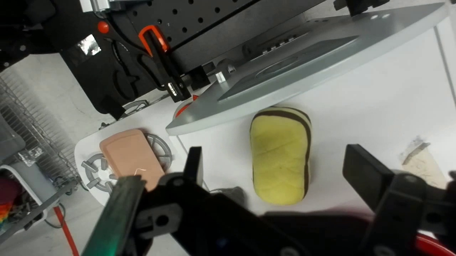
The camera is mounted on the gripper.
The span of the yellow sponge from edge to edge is 1.9 in.
